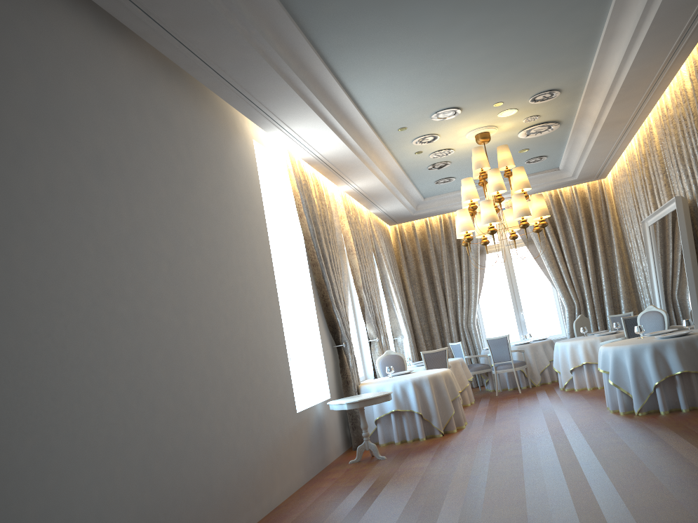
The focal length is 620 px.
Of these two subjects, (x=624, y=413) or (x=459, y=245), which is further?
(x=459, y=245)

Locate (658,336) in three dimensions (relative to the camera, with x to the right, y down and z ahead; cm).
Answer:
(375, 91, 755)

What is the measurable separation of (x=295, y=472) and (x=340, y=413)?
208 centimetres

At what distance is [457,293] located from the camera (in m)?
14.4

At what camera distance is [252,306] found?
6492 mm

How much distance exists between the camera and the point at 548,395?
10575 millimetres

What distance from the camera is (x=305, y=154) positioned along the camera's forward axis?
847 centimetres

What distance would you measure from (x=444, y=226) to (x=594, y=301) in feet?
12.2

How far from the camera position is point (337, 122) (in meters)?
7.63

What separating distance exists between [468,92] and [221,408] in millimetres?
5070

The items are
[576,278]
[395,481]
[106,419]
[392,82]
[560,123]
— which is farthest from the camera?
[576,278]

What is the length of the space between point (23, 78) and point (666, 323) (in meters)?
8.44

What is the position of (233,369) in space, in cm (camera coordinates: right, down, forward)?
(-107, 100, 575)

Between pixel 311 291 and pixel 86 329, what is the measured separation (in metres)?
4.86

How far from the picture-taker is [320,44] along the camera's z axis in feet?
19.9

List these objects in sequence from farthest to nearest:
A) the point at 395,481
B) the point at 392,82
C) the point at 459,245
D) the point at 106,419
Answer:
the point at 459,245 → the point at 392,82 → the point at 395,481 → the point at 106,419

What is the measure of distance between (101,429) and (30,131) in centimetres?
187

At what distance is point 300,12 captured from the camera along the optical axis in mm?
5418

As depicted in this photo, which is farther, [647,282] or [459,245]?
[459,245]

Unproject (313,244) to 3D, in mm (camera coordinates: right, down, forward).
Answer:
(-496, -238, 8630)

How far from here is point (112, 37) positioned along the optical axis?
193 inches

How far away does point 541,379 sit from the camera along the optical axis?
12408 mm

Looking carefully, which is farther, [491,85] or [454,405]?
[454,405]
